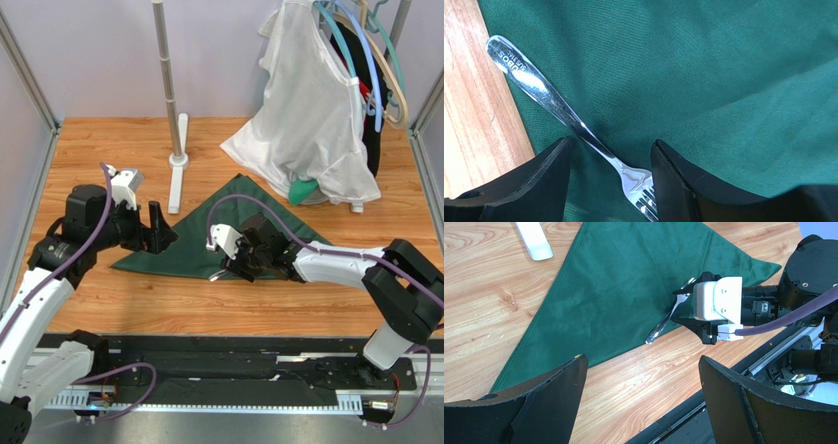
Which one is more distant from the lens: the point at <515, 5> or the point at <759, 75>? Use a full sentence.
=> Of the point at <515, 5> and the point at <759, 75>, the one sitting further away is the point at <759, 75>.
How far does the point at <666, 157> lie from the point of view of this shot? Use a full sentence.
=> From the lens, the point at <666, 157> is about 11.2 centimeters away.
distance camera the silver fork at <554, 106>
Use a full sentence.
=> In camera coordinates, the silver fork at <554, 106> has a depth of 14.8 centimeters.
